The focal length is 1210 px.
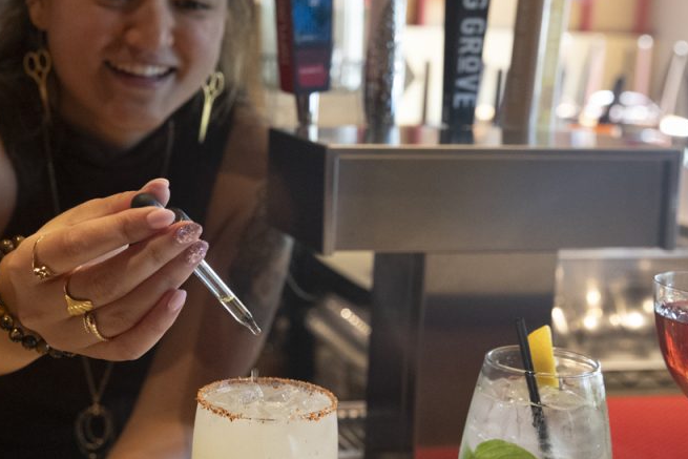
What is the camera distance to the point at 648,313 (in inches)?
78.5

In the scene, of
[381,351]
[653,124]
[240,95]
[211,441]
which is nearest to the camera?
[211,441]

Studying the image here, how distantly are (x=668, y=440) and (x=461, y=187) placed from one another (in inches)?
15.9

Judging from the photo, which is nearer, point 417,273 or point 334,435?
point 334,435

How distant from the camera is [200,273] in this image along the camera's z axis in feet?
2.60

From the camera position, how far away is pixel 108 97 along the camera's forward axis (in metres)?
1.39

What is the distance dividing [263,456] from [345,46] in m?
2.86

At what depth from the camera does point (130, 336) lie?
0.82 meters

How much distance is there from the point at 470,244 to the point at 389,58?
227mm

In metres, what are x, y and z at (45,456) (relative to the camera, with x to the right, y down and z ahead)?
(-0.37, 0.28, 1.49)

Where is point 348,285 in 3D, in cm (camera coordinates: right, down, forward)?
(1, 9, 206)

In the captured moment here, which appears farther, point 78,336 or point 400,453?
point 400,453

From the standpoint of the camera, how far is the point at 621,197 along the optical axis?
1.20 metres

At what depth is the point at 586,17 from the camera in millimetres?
7313

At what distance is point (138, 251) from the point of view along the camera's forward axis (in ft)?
2.46

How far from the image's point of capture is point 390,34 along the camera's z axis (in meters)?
1.24

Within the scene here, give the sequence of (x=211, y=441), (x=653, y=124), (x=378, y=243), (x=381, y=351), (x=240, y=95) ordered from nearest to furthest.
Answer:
(x=211, y=441), (x=378, y=243), (x=381, y=351), (x=240, y=95), (x=653, y=124)

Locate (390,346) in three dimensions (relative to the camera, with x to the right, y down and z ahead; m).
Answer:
(0.05, 0.13, 1.32)

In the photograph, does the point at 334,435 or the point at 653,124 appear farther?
the point at 653,124

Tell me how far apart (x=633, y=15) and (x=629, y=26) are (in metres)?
0.07

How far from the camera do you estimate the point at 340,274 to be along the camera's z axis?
6.78 feet

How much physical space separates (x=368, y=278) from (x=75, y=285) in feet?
3.87

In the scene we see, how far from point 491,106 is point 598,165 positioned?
5106 mm
